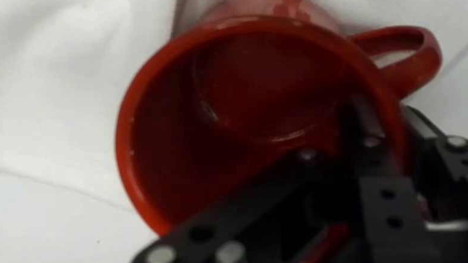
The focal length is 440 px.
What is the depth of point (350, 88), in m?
0.19
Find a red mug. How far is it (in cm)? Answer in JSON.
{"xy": [235, 95], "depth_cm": 21.0}
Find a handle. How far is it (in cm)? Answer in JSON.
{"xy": [411, 71], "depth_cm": 15.6}
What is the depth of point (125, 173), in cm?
15.0
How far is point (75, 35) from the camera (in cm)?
19.0
